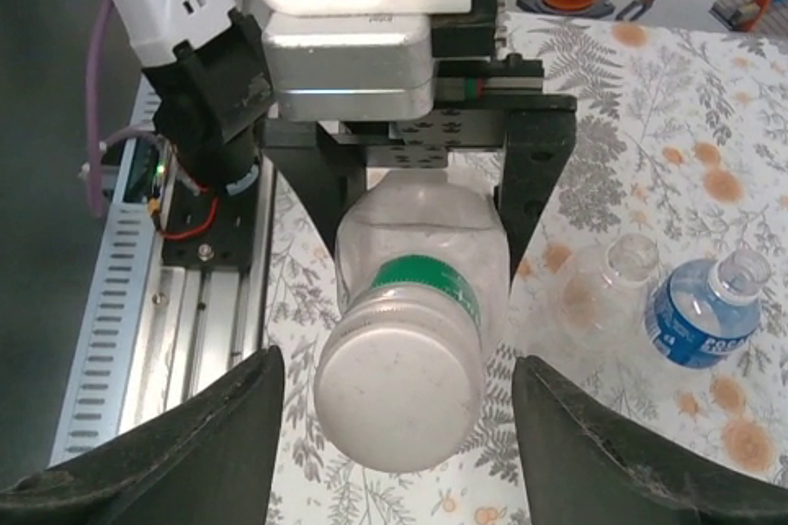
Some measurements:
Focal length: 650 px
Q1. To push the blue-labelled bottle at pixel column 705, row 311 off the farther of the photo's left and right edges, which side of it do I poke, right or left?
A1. right

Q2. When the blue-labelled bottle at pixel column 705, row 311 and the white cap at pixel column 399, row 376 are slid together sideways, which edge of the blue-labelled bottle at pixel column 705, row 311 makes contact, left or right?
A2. left

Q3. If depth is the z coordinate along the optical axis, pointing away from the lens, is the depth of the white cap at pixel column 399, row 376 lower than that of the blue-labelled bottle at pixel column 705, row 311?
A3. yes

